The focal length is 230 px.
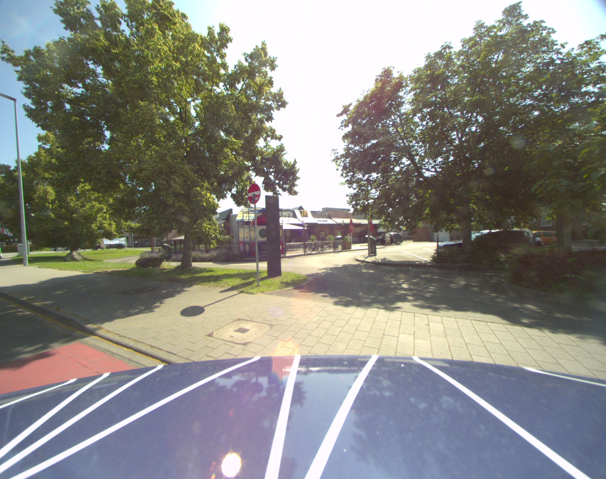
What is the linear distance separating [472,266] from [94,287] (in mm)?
15223

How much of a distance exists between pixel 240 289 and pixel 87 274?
857 centimetres

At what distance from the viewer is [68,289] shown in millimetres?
7241

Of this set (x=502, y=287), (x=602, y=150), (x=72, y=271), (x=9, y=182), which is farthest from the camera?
(x=9, y=182)

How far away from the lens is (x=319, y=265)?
13.1m

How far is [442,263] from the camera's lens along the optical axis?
37.8 feet

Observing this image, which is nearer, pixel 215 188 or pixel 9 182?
pixel 215 188

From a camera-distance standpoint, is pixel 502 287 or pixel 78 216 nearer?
pixel 502 287

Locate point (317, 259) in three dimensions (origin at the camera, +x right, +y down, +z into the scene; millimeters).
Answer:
(1039, 1453, 16510)

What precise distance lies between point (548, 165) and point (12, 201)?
3001 centimetres

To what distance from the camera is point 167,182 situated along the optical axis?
19.7 feet

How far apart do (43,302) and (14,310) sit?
0.65 metres

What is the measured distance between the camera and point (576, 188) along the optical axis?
17.3 ft

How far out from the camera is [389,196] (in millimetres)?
11335

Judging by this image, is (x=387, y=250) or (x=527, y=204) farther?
(x=387, y=250)

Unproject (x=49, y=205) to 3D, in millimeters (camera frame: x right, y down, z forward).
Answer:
(-18451, -2461, 16281)

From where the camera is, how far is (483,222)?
11.7m

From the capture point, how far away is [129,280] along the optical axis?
8316 mm

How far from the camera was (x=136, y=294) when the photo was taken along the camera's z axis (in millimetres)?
6456

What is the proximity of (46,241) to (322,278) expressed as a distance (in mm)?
22826

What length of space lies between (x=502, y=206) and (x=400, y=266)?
200 inches

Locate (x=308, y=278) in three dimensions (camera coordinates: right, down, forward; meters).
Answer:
(0.21, 1.54, 9.00)

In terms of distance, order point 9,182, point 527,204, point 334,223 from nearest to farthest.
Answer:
point 527,204 < point 9,182 < point 334,223
